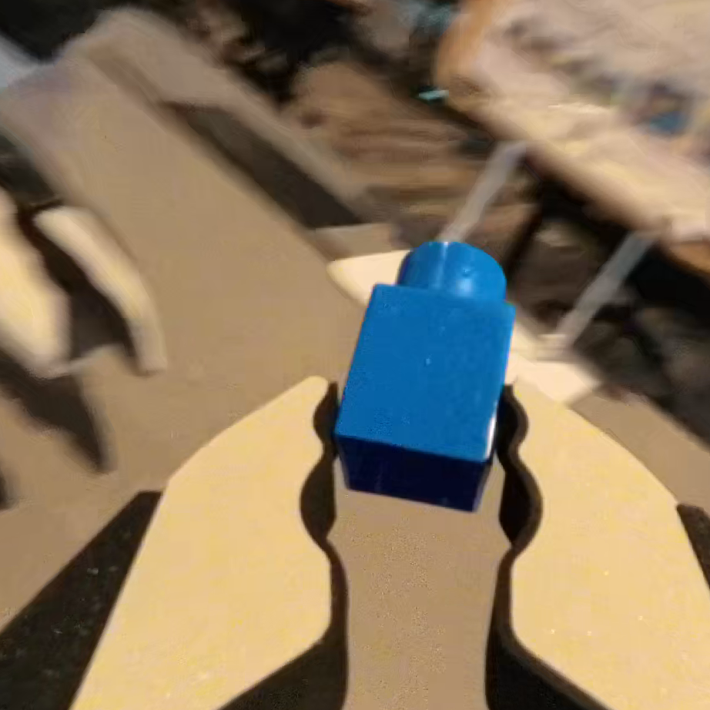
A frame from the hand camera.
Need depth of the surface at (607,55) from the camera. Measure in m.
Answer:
~0.496 meters
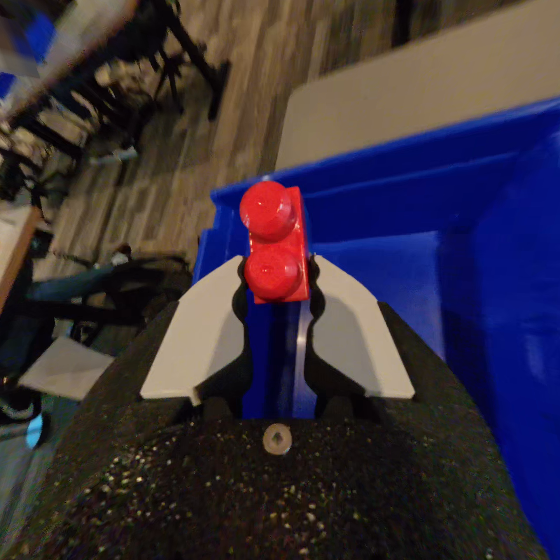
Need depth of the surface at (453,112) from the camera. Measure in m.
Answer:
~0.225 meters
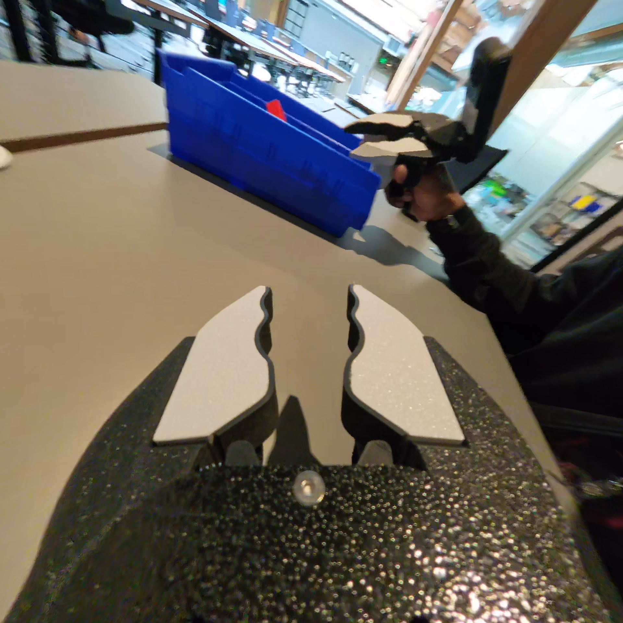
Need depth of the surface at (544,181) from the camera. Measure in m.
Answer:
~2.712 meters
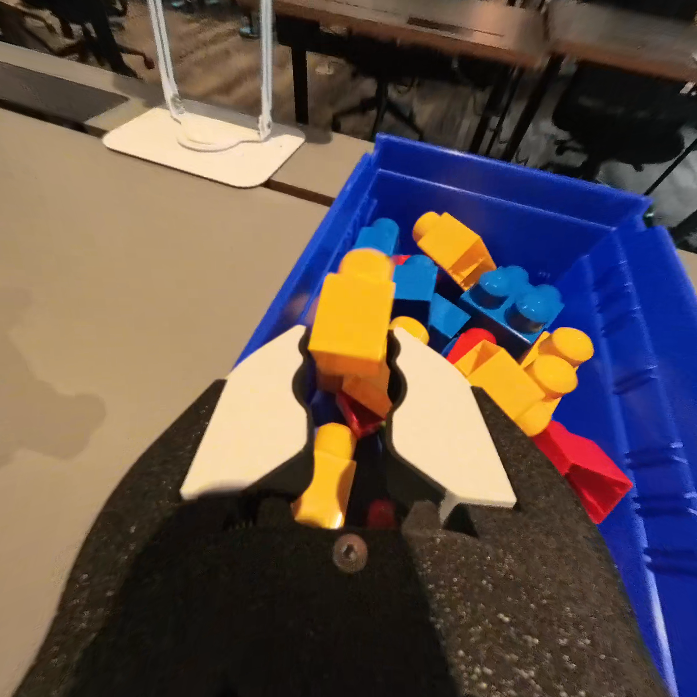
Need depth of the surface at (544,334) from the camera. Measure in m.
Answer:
~0.217 meters
